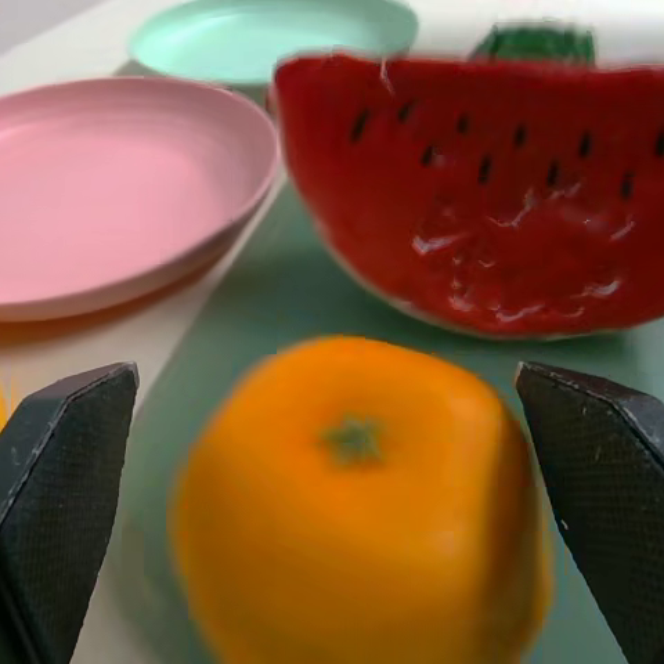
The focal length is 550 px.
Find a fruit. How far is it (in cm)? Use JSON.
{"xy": [357, 524], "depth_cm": 8.0}
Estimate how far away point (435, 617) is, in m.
0.075
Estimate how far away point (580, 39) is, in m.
0.244
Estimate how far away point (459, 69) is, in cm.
14.1
